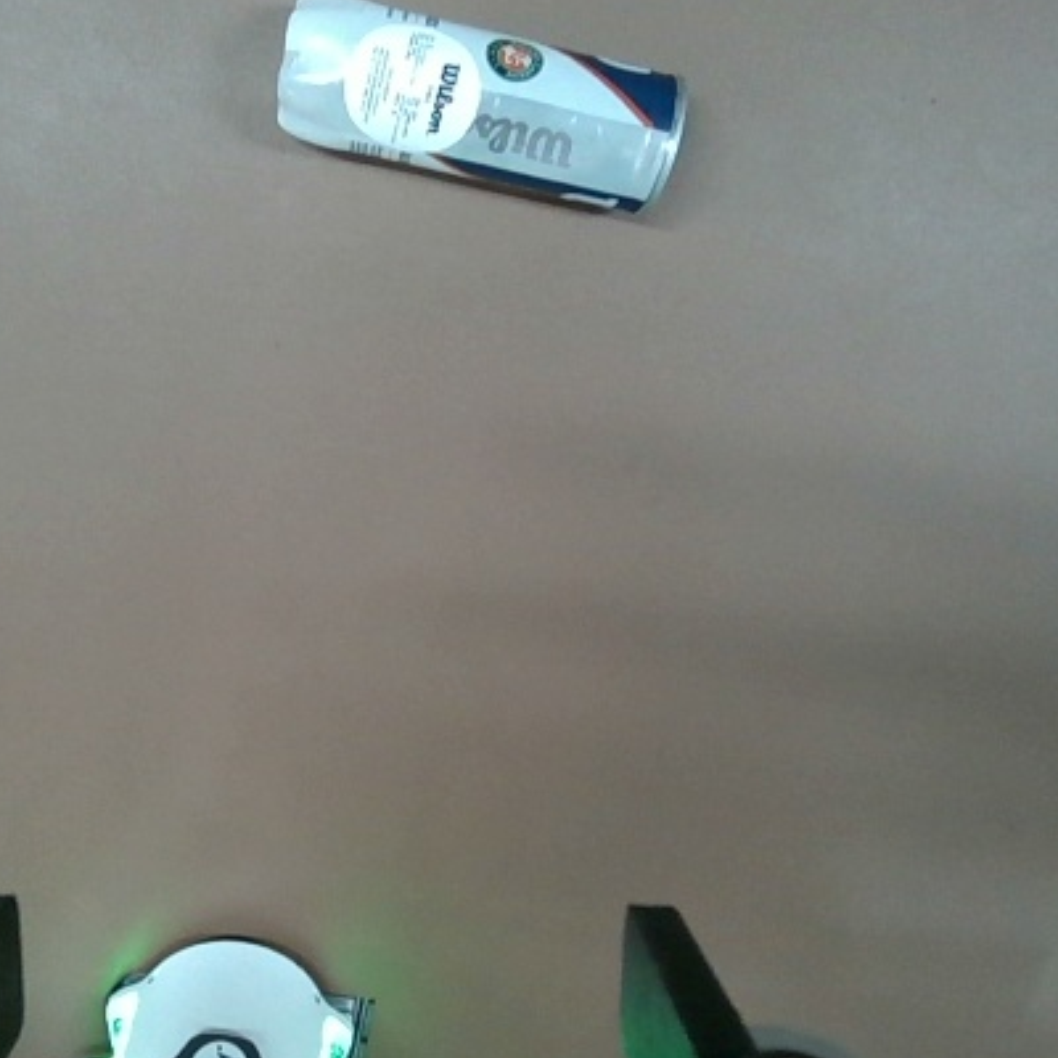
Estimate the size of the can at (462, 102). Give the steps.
True size ≈ 21.0 cm
Endpoints: (284, 59), (675, 154)
Apparent size = √((675 - 284)² + (154 - 59)²) = 402 px
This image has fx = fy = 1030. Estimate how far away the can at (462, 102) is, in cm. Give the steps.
Distance from the camera = focal length × true size / apparent size = 1030 × 21.0 / 402 = 53.8 cm
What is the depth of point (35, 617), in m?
0.688
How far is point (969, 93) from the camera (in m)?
0.595
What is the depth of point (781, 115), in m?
0.597
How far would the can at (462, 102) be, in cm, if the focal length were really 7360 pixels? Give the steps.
Distance from the camera = focal length × true size / apparent size = 7360 × 21.0 / 402 = 384.5 cm
